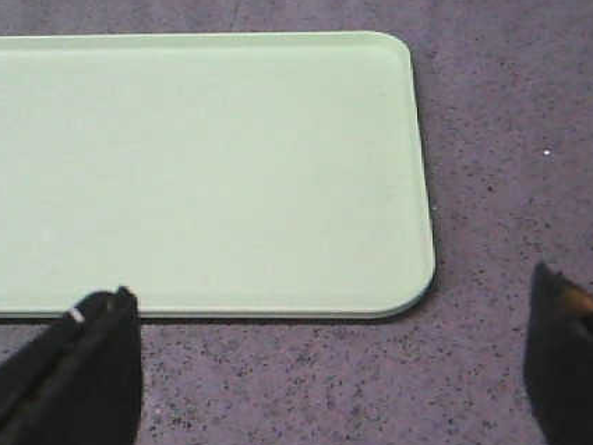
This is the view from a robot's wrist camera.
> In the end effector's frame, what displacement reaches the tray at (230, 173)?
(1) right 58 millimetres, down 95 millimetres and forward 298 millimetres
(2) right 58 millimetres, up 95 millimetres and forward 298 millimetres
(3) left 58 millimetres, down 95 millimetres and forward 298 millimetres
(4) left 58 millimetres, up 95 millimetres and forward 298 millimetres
3
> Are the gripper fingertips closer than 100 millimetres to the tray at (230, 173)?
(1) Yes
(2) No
2
